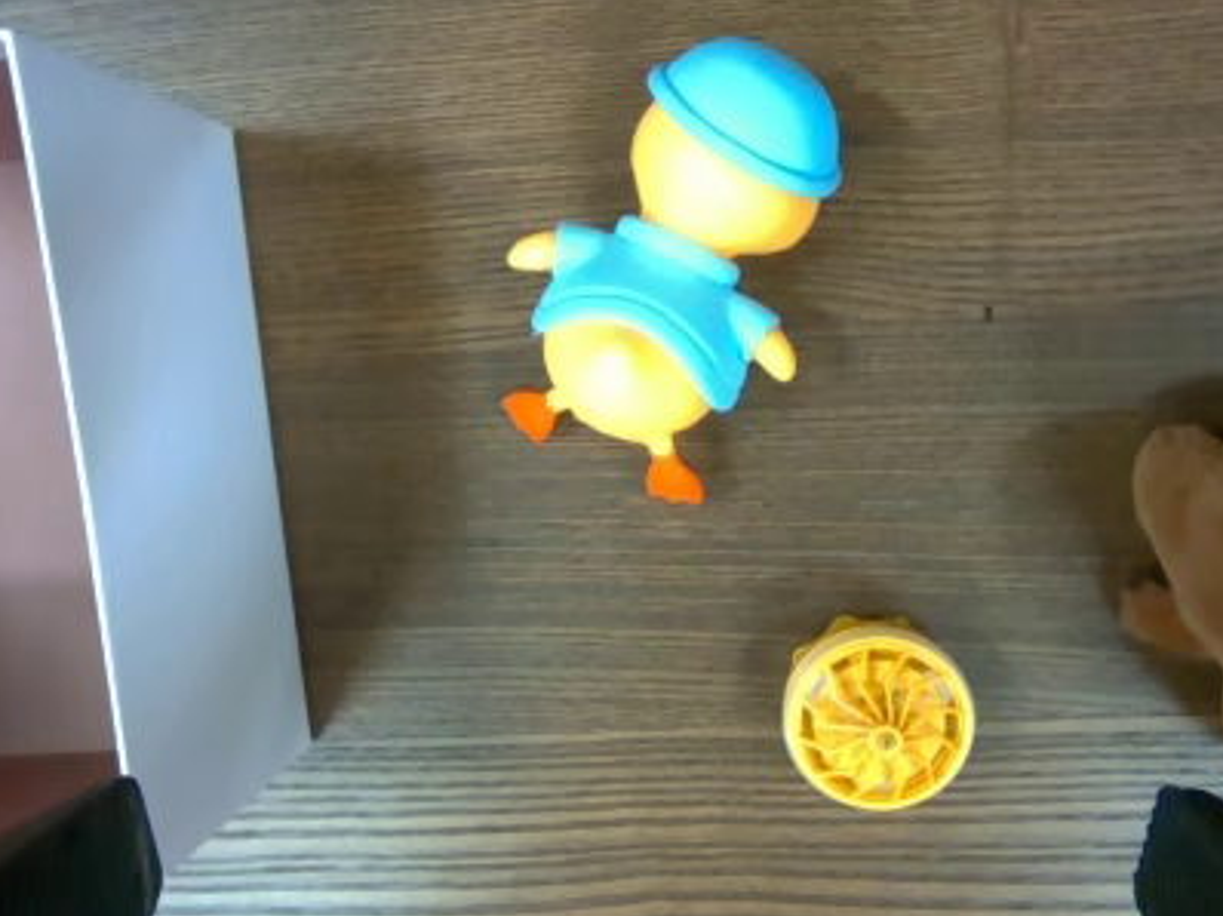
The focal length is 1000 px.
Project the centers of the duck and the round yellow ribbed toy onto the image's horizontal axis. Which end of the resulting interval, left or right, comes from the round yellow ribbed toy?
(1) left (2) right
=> (2)
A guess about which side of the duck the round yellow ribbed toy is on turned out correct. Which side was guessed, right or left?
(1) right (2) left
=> (1)
